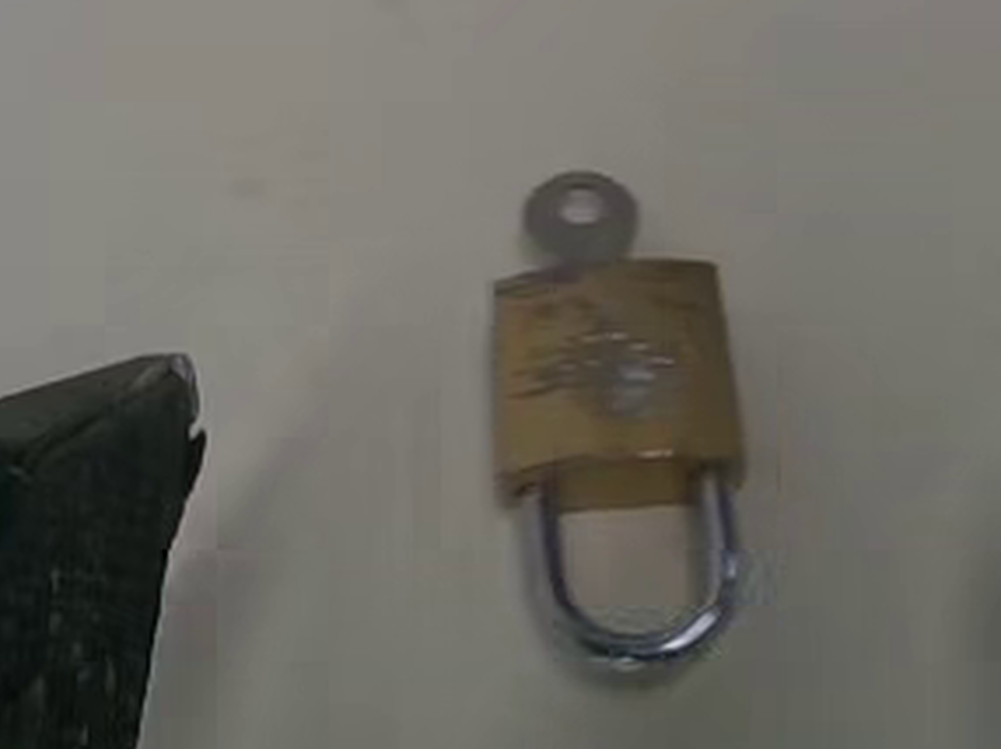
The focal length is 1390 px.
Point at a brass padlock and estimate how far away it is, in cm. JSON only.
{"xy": [617, 400], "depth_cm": 12.7}
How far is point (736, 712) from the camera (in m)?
0.119
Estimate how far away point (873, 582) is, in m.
0.124
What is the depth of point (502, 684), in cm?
12.2
